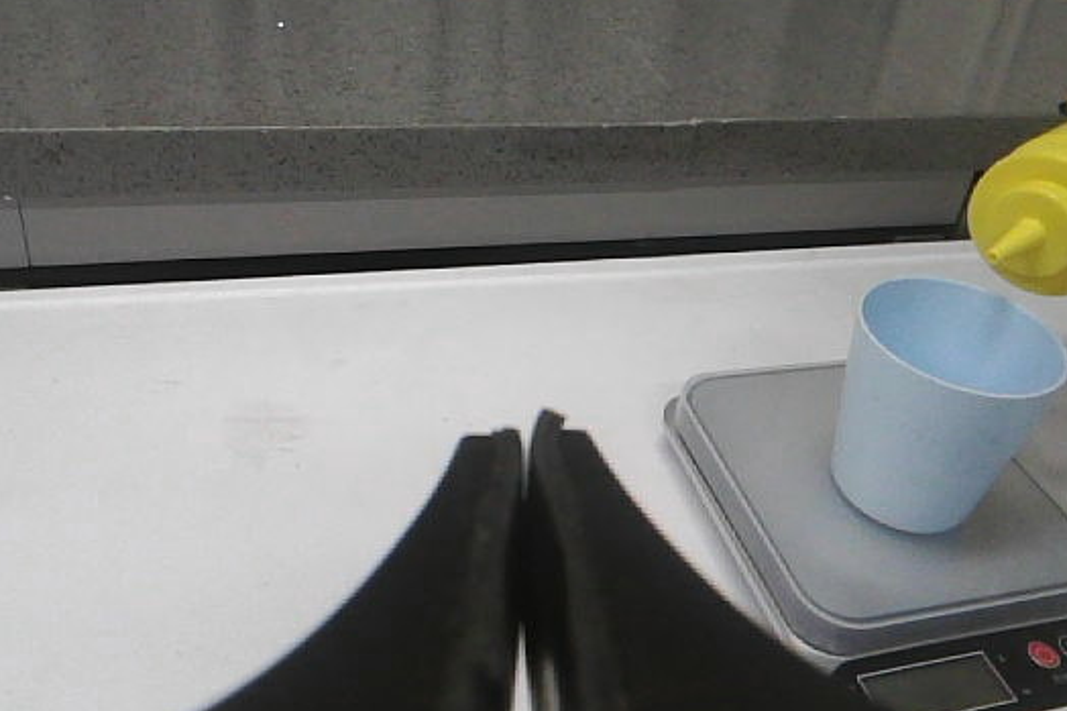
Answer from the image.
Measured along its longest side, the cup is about 0.100 m.
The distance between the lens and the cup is 0.374 m.
